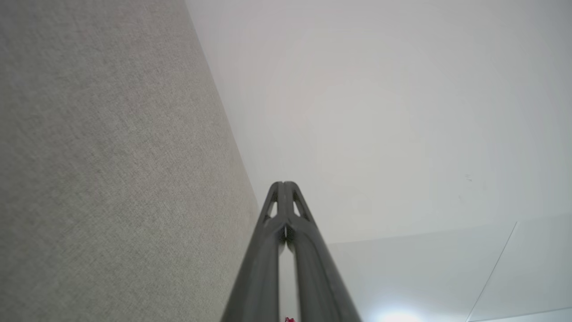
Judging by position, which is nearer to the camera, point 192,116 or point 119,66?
point 119,66

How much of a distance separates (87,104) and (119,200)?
7.2cm

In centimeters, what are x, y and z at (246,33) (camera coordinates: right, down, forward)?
(-8.3, -25.9, 48.4)

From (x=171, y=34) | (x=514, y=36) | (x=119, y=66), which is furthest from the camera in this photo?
(x=514, y=36)

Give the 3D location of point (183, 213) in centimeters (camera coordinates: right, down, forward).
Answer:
(-10.4, 6.4, 22.6)

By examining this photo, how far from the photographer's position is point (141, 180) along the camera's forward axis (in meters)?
0.183

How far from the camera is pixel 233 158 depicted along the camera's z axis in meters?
0.383

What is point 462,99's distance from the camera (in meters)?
0.472

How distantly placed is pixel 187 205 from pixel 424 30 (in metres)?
0.522

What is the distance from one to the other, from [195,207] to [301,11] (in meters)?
0.427

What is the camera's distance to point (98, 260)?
0.142 m

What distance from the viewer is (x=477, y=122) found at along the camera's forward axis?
1.590 ft

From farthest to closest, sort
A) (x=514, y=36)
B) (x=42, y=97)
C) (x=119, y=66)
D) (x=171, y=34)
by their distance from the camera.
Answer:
(x=514, y=36) > (x=171, y=34) > (x=119, y=66) > (x=42, y=97)

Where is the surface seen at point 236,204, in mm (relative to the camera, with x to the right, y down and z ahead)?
(-77, 85, 357)

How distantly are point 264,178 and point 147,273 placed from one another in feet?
1.603

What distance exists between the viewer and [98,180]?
14.9 centimetres

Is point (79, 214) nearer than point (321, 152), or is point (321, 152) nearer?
point (79, 214)

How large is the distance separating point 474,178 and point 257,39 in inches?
24.85

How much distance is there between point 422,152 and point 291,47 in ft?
1.350

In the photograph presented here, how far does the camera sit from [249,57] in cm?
50.6

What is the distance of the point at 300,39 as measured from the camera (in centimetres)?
47.3

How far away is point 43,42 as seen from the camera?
0.126 meters

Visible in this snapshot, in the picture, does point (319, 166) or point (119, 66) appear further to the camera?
point (319, 166)
